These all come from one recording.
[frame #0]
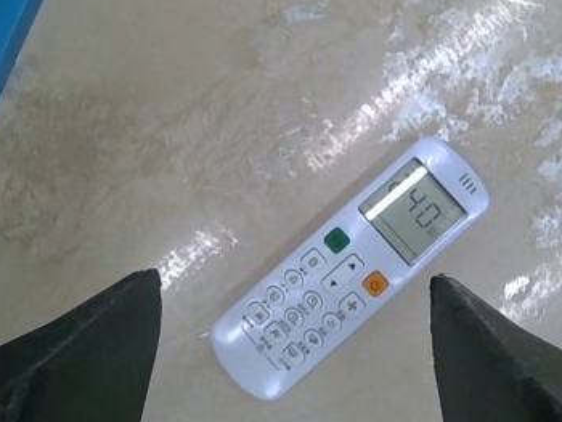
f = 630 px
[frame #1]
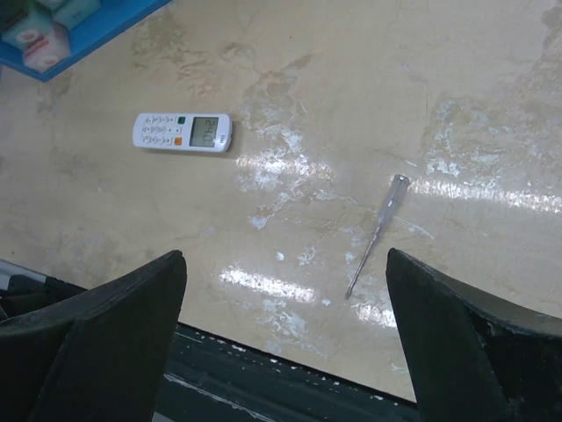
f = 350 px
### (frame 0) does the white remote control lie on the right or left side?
Right.

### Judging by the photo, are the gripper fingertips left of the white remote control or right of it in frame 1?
Right.

